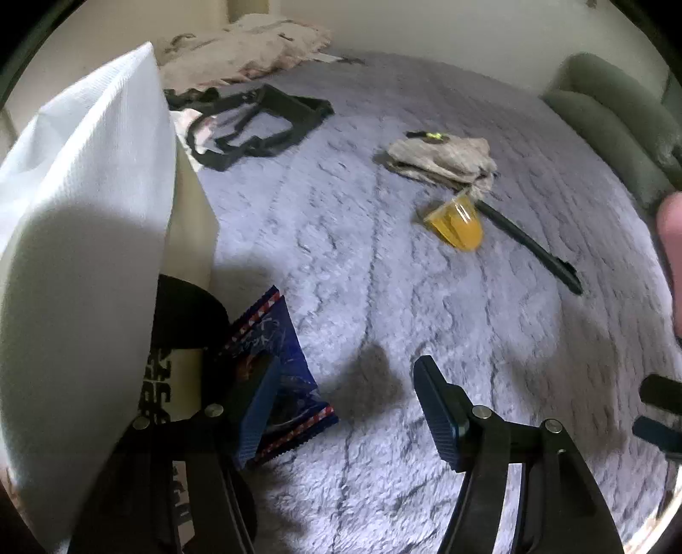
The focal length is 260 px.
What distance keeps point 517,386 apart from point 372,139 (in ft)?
0.927

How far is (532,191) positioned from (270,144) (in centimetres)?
30.9

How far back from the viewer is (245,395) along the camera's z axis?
0.264ft

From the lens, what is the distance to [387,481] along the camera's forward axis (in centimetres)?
12.5

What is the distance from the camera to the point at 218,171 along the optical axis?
23.7 cm

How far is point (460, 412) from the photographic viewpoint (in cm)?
7.4

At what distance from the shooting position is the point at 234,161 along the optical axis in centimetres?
24.1

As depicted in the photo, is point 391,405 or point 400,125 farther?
point 400,125

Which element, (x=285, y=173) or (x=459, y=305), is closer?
(x=459, y=305)

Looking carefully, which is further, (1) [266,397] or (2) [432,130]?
(2) [432,130]

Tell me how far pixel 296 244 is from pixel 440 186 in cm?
14.6

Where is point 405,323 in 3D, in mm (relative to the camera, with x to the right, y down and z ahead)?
(41, 21, 170)

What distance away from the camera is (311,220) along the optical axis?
0.674ft

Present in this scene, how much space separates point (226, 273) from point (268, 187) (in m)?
0.096

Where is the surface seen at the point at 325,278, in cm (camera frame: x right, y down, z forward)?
(-1.2, -0.9, 18.3)

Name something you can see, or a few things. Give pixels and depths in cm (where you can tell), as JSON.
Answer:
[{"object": "green cushion", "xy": [614, 124]}, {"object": "yellow clear pouch", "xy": [456, 222]}, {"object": "folded beige cloth", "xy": [443, 158], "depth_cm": 19.6}, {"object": "white paper bag", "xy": [81, 239]}, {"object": "blue snack packet", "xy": [292, 356]}, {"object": "black pen", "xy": [538, 250], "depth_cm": 19.4}]

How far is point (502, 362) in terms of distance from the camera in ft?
0.524

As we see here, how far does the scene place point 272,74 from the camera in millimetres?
393
